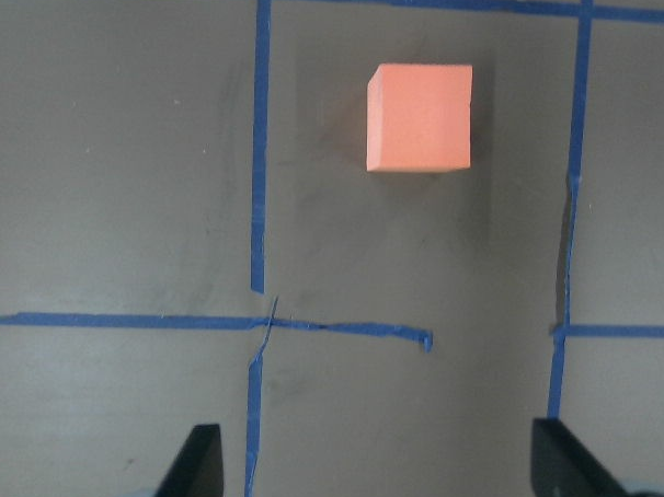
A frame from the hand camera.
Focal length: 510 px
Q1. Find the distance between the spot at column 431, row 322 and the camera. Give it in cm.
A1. 39.0cm

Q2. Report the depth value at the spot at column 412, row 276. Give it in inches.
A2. 15.2in

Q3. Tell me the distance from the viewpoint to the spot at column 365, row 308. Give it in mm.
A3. 386mm

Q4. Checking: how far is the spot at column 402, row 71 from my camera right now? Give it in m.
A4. 0.309m

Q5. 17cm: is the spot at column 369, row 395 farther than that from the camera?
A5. yes

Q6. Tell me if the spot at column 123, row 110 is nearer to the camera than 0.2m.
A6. no

